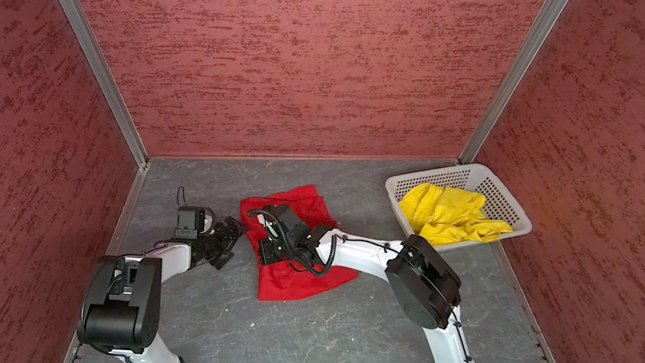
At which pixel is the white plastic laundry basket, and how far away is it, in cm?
(499, 202), 103.8 cm
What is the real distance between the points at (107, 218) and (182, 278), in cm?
32.5
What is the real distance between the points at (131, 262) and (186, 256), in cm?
16.1
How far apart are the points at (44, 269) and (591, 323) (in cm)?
124.3
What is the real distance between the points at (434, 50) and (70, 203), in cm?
106.1
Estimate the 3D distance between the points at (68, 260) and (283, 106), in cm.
74.3
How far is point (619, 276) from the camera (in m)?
0.695
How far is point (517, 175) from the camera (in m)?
1.012
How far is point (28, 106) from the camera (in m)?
0.730
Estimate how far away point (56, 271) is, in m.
0.818
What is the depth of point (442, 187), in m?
1.091
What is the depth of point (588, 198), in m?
0.768
